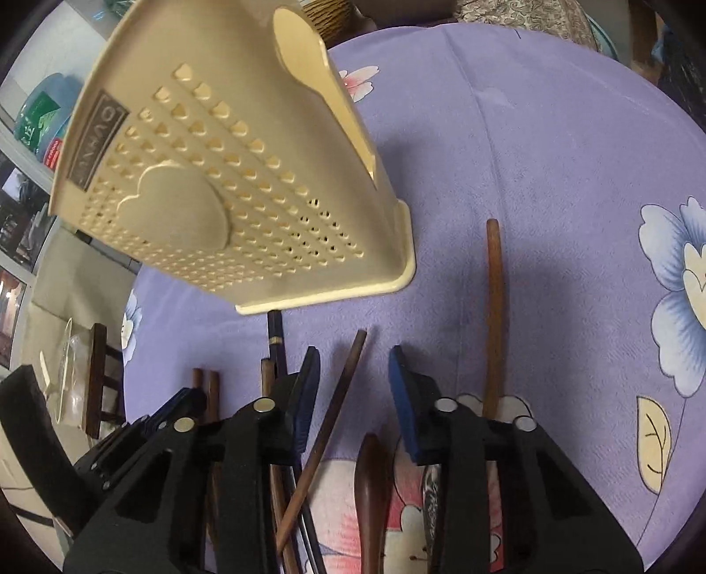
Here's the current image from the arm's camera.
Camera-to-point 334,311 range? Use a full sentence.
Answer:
Point 334,311 sits 15.4 centimeters from the camera.
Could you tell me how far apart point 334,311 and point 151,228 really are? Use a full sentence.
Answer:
The actual distance between point 334,311 and point 151,228 is close to 10.6 centimeters.
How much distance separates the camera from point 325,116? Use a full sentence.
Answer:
In camera coordinates, point 325,116 has a depth of 6.5 centimeters.
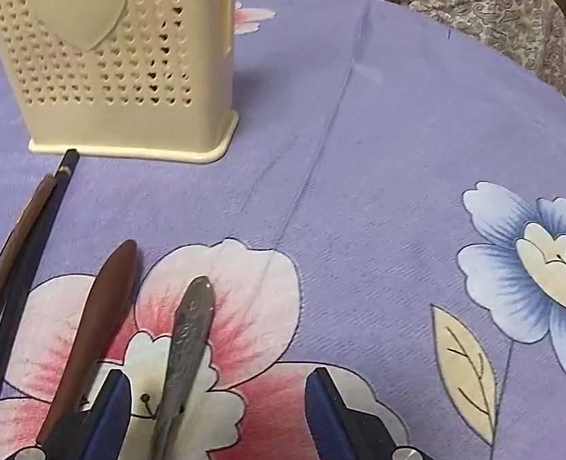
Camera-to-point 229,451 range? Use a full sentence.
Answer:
Point 229,451 sits 12.0 centimeters from the camera.
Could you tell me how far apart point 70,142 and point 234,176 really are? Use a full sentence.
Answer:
The actual distance between point 70,142 and point 234,176 is close to 10.7 centimeters.
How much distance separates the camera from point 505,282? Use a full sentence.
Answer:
In camera coordinates, point 505,282 has a depth of 18.2 centimeters.
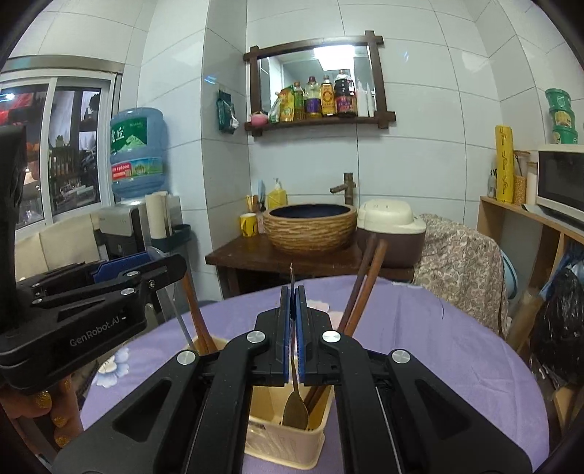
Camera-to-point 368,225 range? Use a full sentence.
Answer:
Point 368,225 sits 64.5 centimeters from the camera.
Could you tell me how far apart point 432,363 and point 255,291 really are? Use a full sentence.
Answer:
The actual distance between point 432,363 and point 255,291 is close to 84.9 centimeters.
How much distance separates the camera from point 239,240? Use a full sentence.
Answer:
In camera coordinates, point 239,240 has a depth of 105.3 centimeters.
